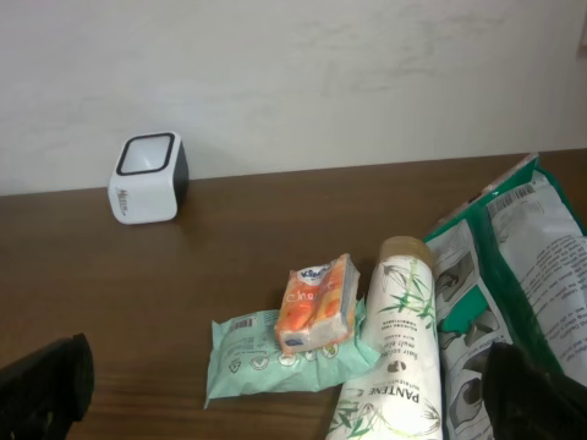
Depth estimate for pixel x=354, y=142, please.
Depth: 59.6 centimeters.
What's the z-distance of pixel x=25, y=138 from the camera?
62.3 centimeters.
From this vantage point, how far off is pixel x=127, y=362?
Close to 32.1 centimeters.
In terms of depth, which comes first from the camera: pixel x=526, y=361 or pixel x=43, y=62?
Pixel x=526, y=361 is closest.
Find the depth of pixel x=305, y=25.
Close to 51.7 centimeters.
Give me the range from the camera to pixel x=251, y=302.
36.8 centimeters.
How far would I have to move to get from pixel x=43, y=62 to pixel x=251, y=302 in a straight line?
It's about 48.8 centimeters.
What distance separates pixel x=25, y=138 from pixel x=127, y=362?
I get 49.4 centimeters.
